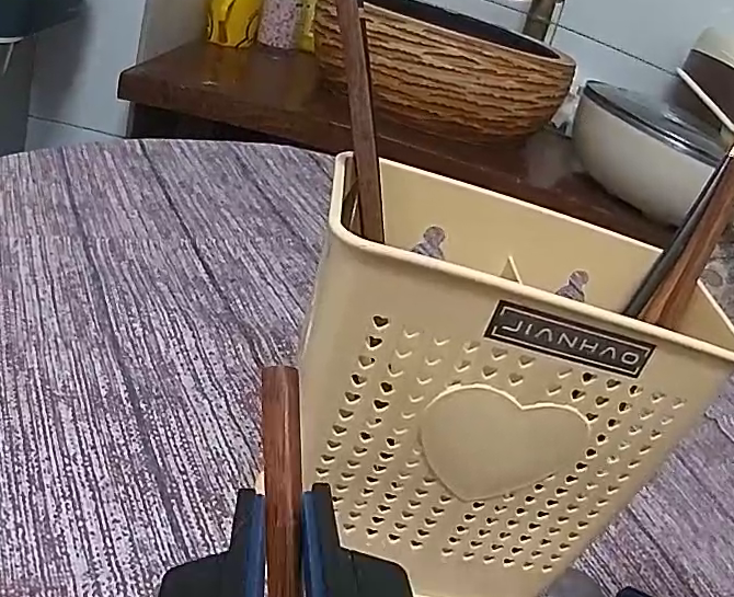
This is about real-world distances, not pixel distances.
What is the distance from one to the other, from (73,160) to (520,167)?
1.830 feet

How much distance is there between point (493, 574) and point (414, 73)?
0.669 m

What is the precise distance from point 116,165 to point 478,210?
38.5 centimetres

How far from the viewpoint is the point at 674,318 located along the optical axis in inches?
9.25

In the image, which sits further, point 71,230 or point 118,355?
point 71,230

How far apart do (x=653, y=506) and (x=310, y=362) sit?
267mm

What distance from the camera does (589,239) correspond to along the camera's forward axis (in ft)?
0.798

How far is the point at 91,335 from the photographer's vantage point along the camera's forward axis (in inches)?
13.44

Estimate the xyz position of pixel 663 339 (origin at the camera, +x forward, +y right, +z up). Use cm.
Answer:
(18.5, 8.8, -1.1)

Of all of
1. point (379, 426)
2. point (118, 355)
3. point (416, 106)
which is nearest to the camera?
point (379, 426)

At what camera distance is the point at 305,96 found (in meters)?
0.866

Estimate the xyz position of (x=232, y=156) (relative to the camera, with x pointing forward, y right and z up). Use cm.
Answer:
(60.2, -12.1, 13.2)

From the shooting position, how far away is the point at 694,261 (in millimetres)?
232

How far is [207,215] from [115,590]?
1.055 ft

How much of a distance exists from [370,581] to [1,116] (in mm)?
916

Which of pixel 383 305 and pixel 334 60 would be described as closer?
pixel 383 305

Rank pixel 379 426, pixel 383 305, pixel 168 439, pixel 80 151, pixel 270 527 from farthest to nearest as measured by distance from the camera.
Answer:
pixel 80 151, pixel 168 439, pixel 379 426, pixel 383 305, pixel 270 527

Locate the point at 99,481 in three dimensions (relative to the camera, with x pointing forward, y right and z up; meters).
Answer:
(0.263, -0.113, -0.078)

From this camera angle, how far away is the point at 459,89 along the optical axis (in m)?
0.799

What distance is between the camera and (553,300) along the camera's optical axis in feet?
0.585

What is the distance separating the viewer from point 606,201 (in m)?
0.852

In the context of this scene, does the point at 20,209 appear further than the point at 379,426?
Yes

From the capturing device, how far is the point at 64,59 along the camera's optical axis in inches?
33.05
